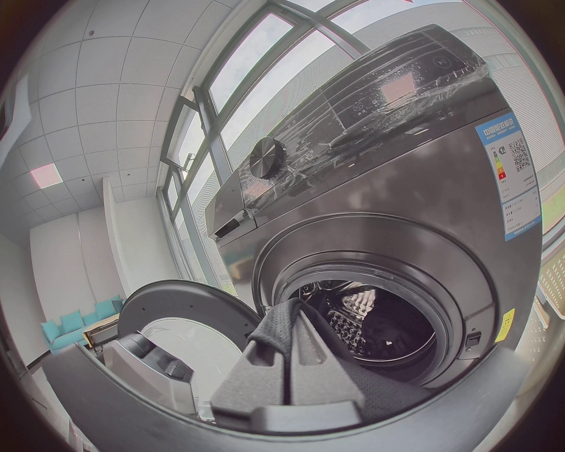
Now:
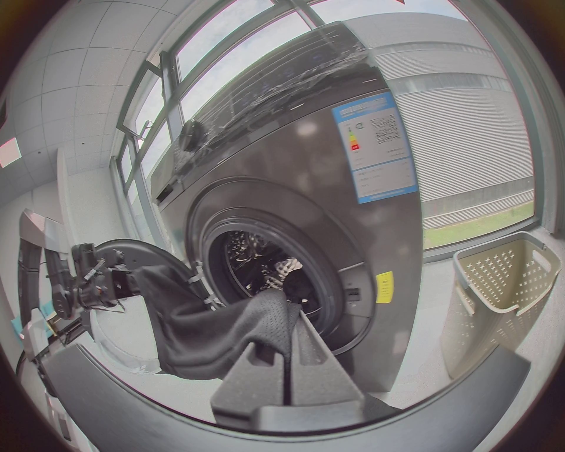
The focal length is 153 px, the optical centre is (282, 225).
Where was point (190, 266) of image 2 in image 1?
[256, 310]
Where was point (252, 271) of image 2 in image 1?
[320, 308]
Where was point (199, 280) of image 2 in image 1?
hidden
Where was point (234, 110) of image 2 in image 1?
[342, 121]
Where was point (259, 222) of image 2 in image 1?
[378, 270]
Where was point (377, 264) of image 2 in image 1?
[505, 303]
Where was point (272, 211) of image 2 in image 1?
[399, 256]
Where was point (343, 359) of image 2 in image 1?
hidden
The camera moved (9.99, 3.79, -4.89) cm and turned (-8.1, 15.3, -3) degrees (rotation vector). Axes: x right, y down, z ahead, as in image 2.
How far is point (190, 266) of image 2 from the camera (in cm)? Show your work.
Match in image 1: (256, 310)
Lens distortion: too large to triangulate
Depth by eye ≈ 39.4 cm
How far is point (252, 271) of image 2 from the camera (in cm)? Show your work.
Match in image 1: (320, 308)
Lens distortion: too large to triangulate
Depth by eye ≈ 58.1 cm
